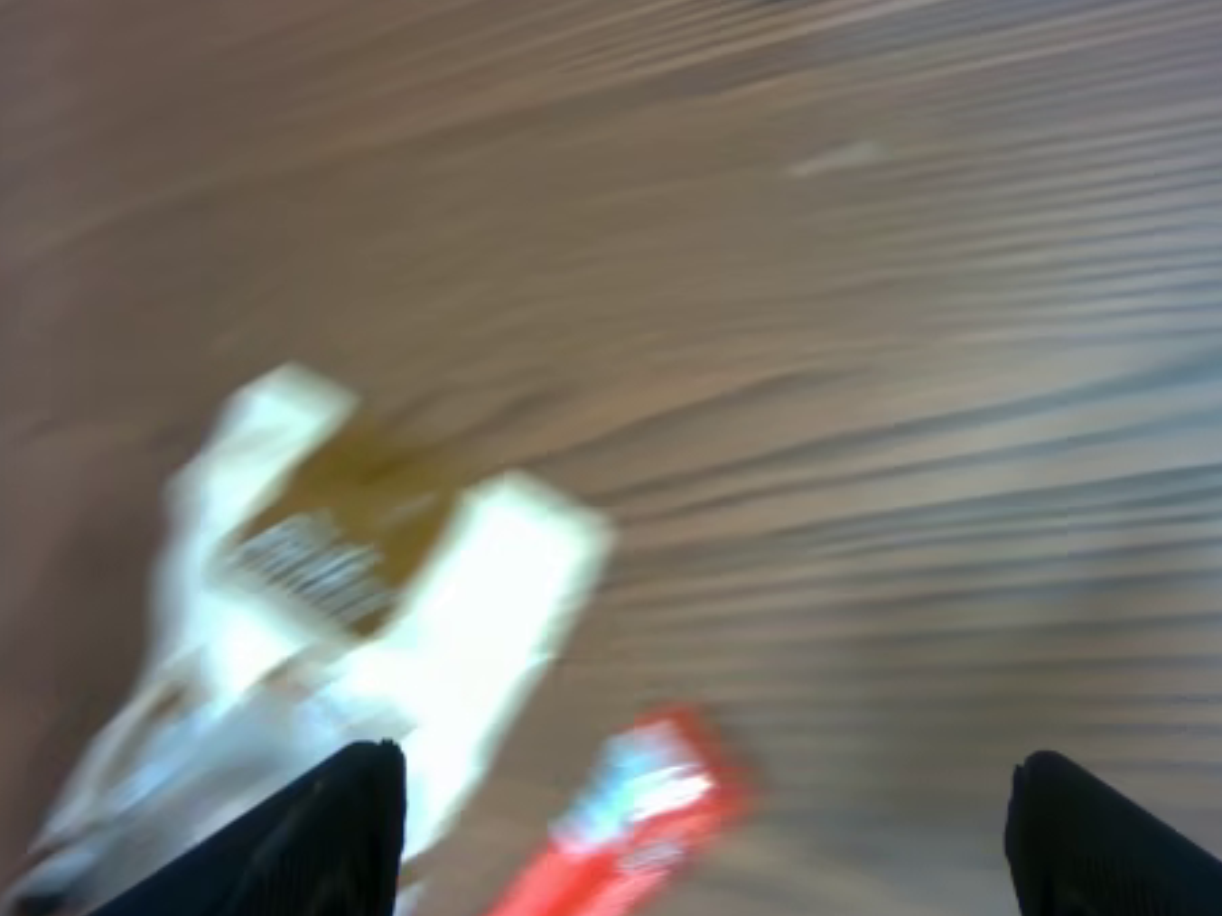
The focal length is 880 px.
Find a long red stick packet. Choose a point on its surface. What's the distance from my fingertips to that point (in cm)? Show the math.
Where the fingertips would meet: at (711, 793), depth ≈ 9.5 cm
Long red stick packet: at (651, 811), depth ≈ 23.3 cm
Forward = object depth - fingertip depth = 23.3 - 9.5 = 13.8 cm
Right of the fingertips ≈ -1.6 cm
Down from the fingertips ≈ 5.6 cm
Distance = √(forward² + right² + down²) = √(13.8² + (-1.6)² + 5.6²) = 15.0 cm
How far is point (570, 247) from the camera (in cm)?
26.7
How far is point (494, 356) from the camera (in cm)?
27.6
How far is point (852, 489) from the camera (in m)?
0.221
